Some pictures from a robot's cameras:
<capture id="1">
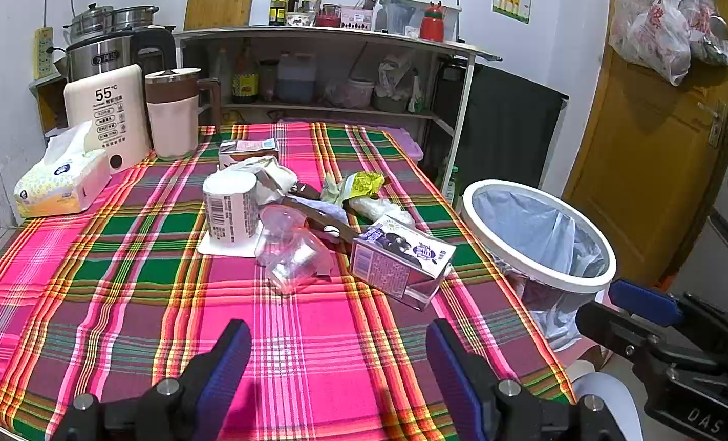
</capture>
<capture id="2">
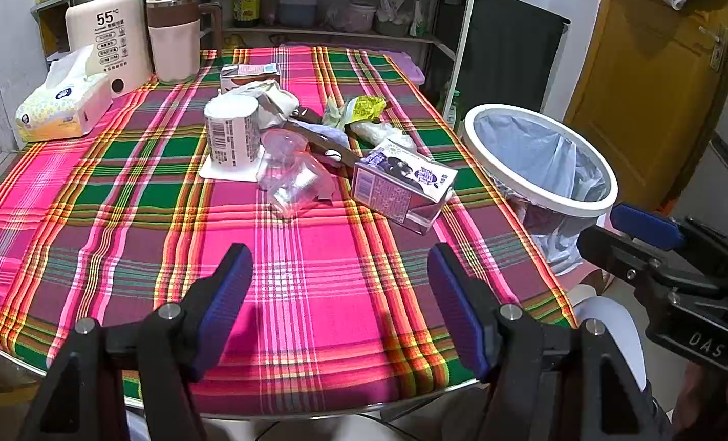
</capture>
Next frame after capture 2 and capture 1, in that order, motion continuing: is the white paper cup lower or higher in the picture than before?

Lower.

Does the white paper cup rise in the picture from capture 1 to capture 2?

Yes.

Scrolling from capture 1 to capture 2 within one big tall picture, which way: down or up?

Down.

